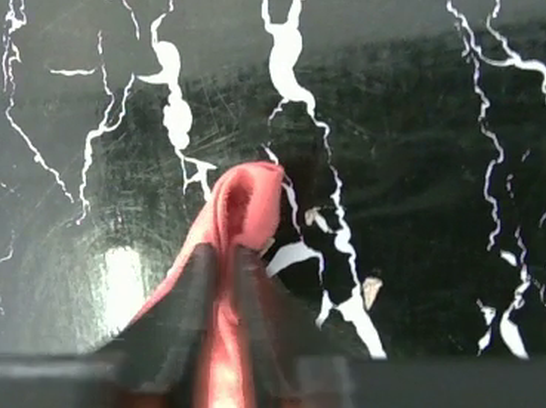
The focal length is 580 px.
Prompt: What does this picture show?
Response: A robot or hand-held gripper holds a pinkish-red piece of cloth over a dark, glossy surface with jagged white streaks.

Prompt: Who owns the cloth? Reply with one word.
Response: Unknown

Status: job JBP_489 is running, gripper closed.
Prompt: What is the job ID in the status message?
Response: The job ID is JBP_489.

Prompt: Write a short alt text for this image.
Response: Gripper holding red cloth over white-streaked black surface

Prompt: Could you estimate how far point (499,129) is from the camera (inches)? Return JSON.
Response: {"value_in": 5.0}

